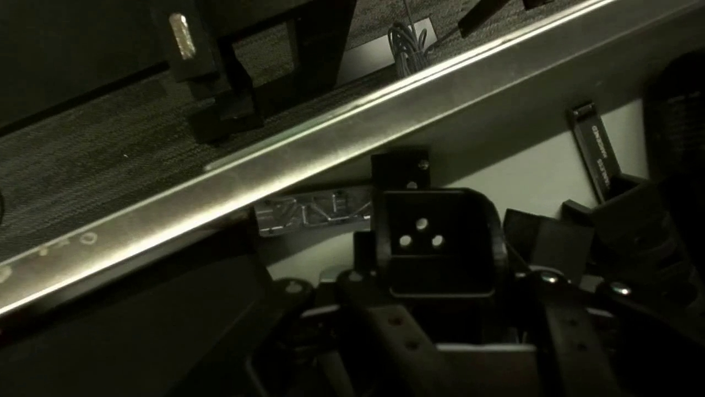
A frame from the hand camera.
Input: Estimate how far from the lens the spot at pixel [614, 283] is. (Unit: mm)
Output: The camera is 120 millimeters from the spot at pixel [614, 283].
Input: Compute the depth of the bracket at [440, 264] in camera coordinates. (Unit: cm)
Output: Close to 15.3 centimeters.
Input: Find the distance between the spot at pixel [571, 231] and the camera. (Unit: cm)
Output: The depth is 20.3 centimeters.
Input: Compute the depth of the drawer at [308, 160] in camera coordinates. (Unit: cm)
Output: It's about 15.5 centimeters away.
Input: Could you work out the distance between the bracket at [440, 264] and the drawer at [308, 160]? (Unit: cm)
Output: I get 6.4 centimeters.
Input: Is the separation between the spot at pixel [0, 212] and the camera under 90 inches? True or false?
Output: true
